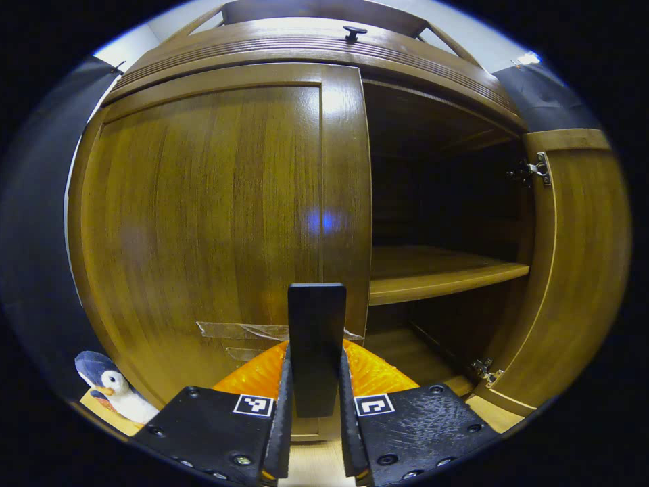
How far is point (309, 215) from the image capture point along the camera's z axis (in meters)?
0.132

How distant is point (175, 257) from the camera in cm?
12.0

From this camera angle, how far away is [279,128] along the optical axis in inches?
4.76

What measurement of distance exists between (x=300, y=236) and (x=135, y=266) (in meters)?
0.128

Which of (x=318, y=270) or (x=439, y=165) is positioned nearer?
(x=318, y=270)

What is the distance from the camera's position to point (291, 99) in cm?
11.9

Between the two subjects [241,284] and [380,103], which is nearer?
[241,284]

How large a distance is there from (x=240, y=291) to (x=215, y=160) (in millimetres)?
99

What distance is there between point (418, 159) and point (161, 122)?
0.476m

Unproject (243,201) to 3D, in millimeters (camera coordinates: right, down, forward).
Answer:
(-50, -30, 124)

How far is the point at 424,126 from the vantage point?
23.1 cm

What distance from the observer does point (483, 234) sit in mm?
297

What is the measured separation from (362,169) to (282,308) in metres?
0.117

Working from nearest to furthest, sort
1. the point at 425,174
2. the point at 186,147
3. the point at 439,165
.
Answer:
the point at 186,147 < the point at 439,165 < the point at 425,174

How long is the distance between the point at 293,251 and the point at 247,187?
54 millimetres

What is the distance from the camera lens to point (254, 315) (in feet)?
0.443

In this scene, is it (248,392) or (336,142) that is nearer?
(248,392)

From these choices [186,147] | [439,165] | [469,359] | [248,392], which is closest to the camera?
[248,392]

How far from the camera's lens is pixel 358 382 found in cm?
8.2

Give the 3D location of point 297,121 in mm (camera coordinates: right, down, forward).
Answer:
(-17, -93, 122)

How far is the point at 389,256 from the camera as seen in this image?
13.27 inches

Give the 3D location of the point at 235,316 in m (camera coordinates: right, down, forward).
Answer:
(-0.061, 0.057, 0.133)

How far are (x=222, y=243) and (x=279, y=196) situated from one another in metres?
0.049
